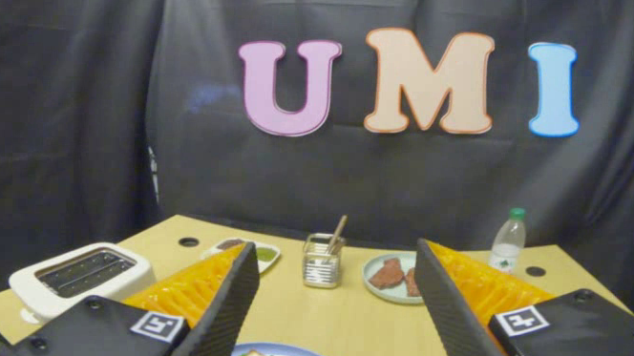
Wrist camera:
1. How far is the surface at 576,17 to the surface at 581,91? (Unit: meters) A rough figure will do.
0.28 m.
2. How far apart, point to point, are the surface at 454,158 and the surface at 540,274? (Unit: meters) A rough figure will do.
0.44 m.
3. Estimate how far the surface at 392,128 lies from the surface at 317,63 in the physical scene. (Unit: meters) A rough figure will do.
0.29 m.
4. How far away from the viewer does the surface at 581,91 sit? (Unit: meters) A rough figure will do.
0.66 m.
5. Depth of the surface at 317,63 from the viewer? (Unit: meters) A rough figure will do.
0.80 m.
6. Estimate the camera's range to the surface at 454,158. (Unit: meters) A rough figure will do.
0.79 m.
7. closer one? the surface at 421,45 / the surface at 540,274
The surface at 540,274.
8. Need depth of the surface at 392,128 from the camera. (Unit: meters) A rough figure will do.
0.80 m.
